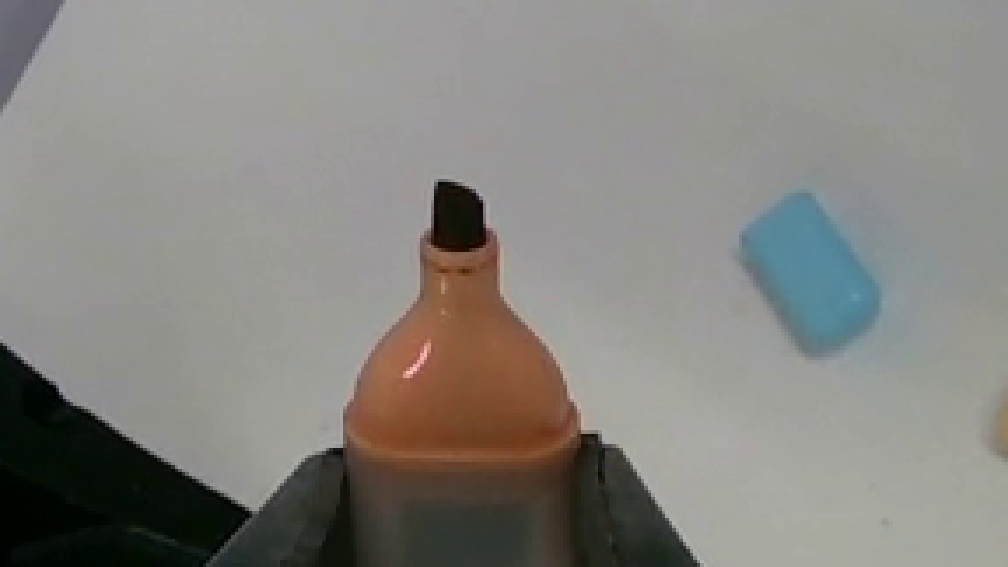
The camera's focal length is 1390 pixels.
Camera-frame coordinates of the blue eraser (x right, y down, z forward), in millimetres?
=> (78, -8, 367)
